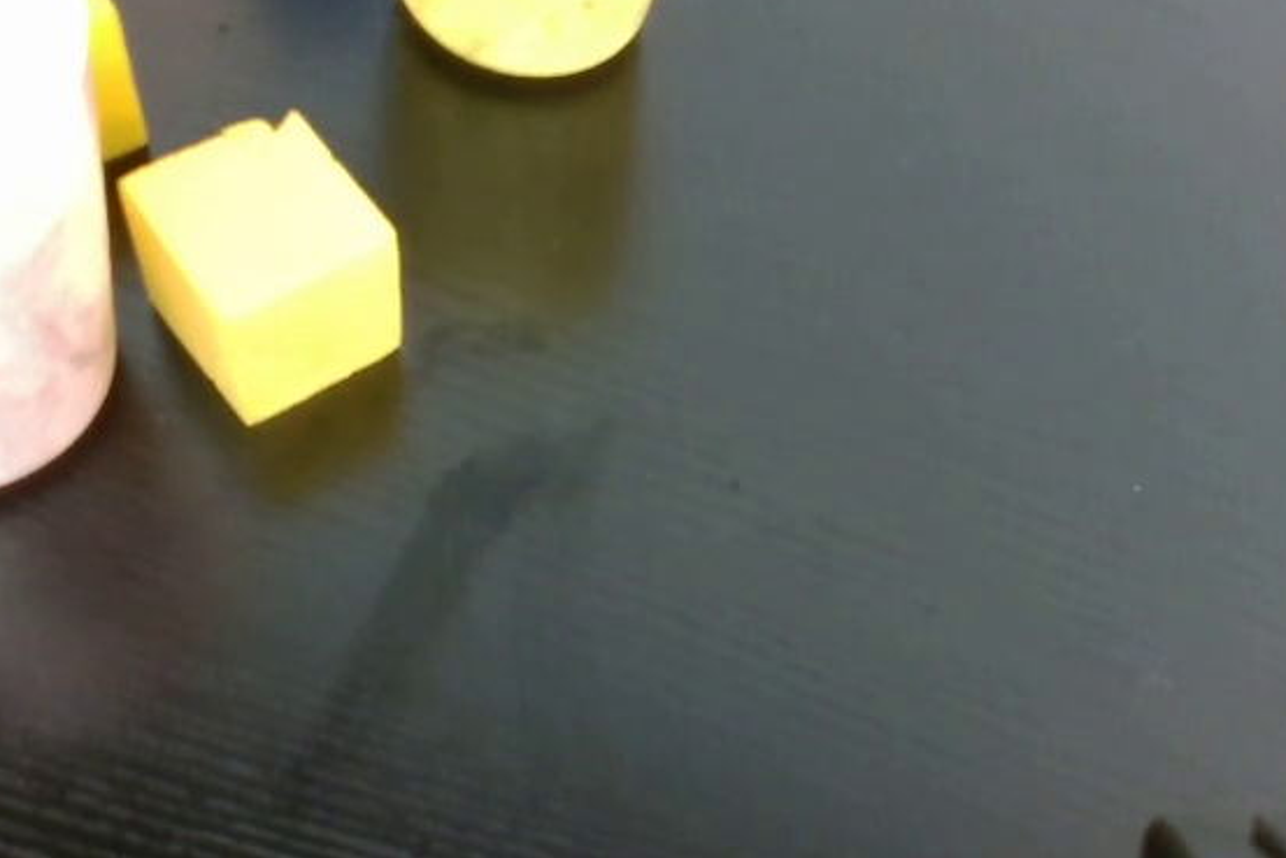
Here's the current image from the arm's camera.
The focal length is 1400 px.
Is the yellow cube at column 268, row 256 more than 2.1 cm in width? yep
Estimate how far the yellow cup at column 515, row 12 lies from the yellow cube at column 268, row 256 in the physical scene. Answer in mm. That's roughly 99 mm.
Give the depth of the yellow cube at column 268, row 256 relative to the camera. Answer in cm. I'd say 26.2 cm.
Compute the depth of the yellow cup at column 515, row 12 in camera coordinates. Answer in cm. Maybe 32.4 cm.
